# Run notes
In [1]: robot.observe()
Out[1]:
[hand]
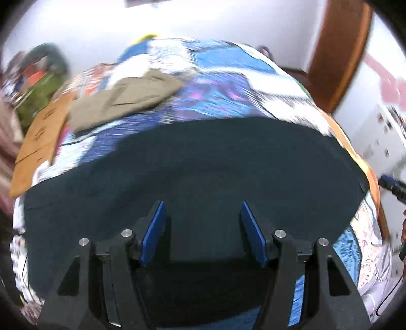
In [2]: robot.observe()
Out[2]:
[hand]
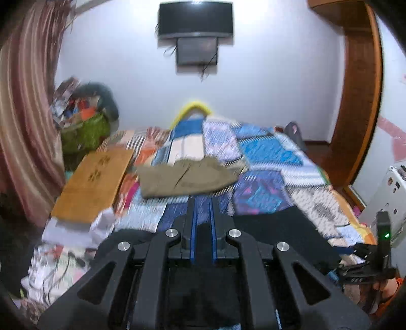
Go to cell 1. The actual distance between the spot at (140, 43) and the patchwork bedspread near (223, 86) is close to 59 centimetres.
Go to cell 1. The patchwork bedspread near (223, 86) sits 33 centimetres from the camera.
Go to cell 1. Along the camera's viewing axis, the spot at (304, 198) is 14 centimetres out.
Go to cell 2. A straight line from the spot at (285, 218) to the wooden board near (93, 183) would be 74 centimetres long.
